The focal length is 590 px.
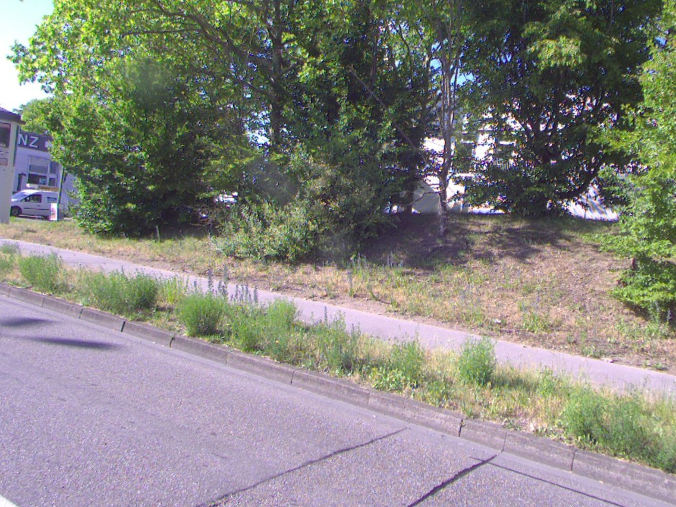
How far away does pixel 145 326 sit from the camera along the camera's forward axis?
811cm

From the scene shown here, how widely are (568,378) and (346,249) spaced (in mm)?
8375

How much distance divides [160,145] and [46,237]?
506 centimetres

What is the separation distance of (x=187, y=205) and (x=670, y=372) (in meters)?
14.1

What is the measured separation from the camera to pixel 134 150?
1750cm

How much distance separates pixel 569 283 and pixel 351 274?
429 centimetres

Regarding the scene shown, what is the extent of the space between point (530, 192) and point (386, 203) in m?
3.82

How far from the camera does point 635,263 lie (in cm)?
1123

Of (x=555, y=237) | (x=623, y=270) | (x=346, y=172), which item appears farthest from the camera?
(x=346, y=172)

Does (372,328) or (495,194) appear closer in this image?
(372,328)

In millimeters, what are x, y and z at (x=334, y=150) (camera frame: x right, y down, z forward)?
(-56, -2535, 15161)

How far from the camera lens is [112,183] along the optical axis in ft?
57.5

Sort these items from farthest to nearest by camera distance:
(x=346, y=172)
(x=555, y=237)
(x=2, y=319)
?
(x=346, y=172) > (x=555, y=237) > (x=2, y=319)

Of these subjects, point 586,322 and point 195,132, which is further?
point 195,132

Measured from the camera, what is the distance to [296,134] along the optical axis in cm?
1627

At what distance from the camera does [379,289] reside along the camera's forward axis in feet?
39.1

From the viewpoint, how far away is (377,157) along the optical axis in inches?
599

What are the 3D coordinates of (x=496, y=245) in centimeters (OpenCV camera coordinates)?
(369, -19, 1329)

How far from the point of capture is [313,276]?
43.5ft

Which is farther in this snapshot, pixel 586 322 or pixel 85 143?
pixel 85 143

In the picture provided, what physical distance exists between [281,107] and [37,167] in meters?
46.9

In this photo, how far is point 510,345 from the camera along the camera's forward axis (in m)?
8.84

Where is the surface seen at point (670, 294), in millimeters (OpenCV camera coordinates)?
(5483, 653, 9133)
